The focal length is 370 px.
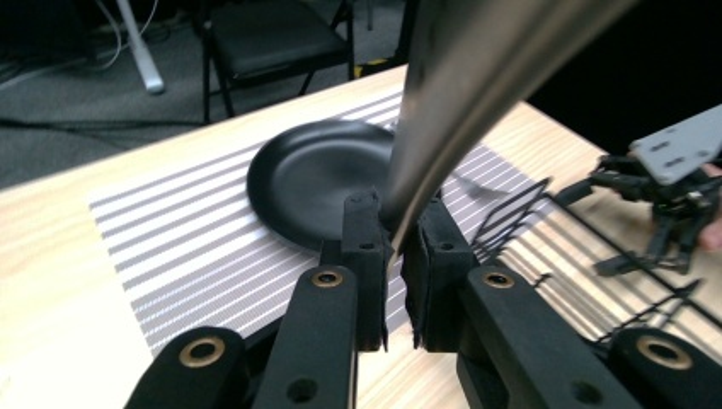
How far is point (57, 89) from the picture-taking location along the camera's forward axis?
1.55m

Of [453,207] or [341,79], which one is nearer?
[453,207]

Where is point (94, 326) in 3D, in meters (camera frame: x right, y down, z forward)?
(-0.220, 0.100, 0.302)

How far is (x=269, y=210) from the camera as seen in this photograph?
375mm

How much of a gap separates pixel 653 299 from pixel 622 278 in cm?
3.1

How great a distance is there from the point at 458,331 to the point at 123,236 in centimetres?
37.7

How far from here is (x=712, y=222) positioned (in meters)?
0.33

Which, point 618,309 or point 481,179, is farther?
point 481,179

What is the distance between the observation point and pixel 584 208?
44.0 centimetres

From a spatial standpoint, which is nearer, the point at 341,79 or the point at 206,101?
the point at 206,101

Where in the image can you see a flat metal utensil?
[460,94]

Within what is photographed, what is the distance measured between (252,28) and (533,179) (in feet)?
3.25

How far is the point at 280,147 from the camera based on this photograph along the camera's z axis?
1.419 feet

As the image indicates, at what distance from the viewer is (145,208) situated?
383 mm

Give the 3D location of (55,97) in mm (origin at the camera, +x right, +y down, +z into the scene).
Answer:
(-1265, -442, 1516)

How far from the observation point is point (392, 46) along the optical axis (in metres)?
2.00

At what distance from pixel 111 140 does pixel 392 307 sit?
1.47 metres

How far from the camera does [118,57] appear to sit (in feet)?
5.75
